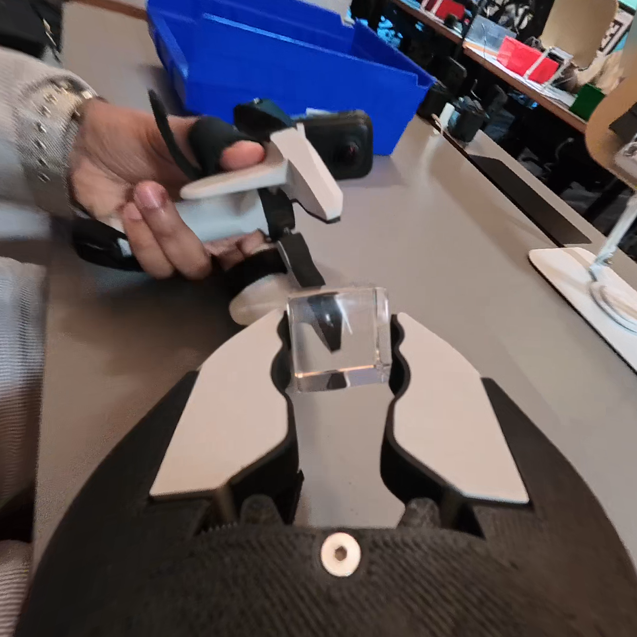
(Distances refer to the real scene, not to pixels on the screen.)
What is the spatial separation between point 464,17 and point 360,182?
302.2 centimetres

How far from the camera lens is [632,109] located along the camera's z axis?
29.6 centimetres

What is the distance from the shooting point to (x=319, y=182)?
0.130 meters

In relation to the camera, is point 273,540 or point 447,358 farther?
point 447,358

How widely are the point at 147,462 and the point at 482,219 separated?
485 millimetres

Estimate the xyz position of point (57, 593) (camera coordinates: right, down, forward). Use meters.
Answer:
(-0.039, 0.042, 0.050)

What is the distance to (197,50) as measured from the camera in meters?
0.302

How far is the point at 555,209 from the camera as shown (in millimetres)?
549

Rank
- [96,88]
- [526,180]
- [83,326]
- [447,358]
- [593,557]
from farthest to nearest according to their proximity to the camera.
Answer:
[526,180] → [96,88] → [83,326] → [447,358] → [593,557]

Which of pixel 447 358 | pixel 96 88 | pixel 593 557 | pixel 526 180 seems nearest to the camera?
pixel 593 557

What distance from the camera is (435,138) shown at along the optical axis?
599 millimetres

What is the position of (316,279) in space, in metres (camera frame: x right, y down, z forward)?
(0.000, -0.023, 0.197)

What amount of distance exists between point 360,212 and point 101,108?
0.238 m

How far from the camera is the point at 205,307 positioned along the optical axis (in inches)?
8.86

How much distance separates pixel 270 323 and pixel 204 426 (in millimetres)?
48

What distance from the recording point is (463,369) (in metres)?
0.093

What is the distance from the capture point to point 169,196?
187mm

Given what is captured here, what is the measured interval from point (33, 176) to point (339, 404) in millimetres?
215

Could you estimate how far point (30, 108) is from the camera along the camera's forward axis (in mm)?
180

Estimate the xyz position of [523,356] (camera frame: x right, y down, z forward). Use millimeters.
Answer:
(190, 36, 279)

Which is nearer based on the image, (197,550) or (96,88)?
(197,550)

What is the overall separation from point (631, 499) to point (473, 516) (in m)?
0.269
